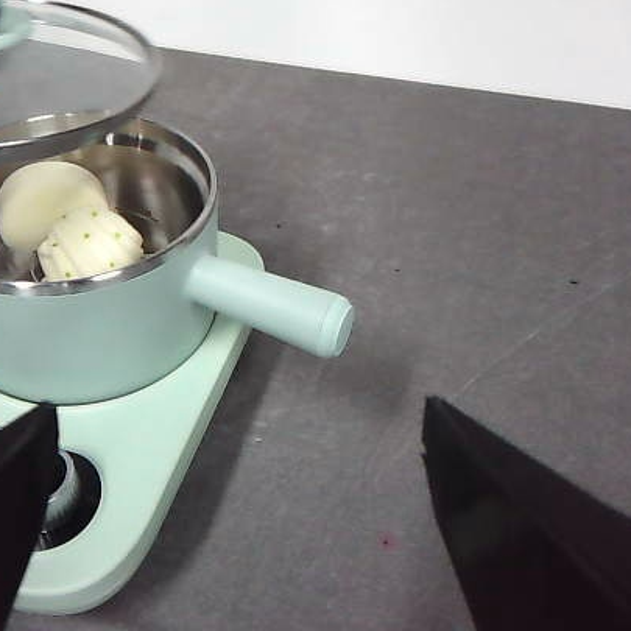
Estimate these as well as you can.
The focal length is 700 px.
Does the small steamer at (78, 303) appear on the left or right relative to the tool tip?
left
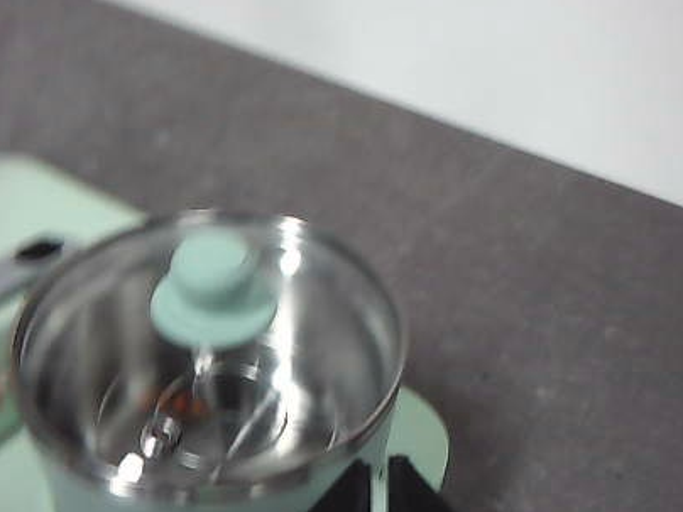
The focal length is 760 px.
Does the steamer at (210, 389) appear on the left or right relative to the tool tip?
left
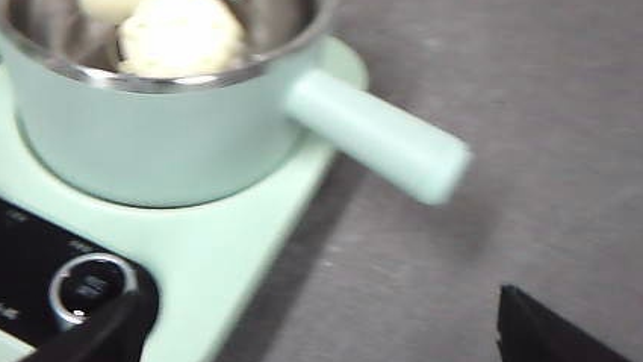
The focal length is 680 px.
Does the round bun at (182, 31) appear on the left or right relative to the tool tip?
left
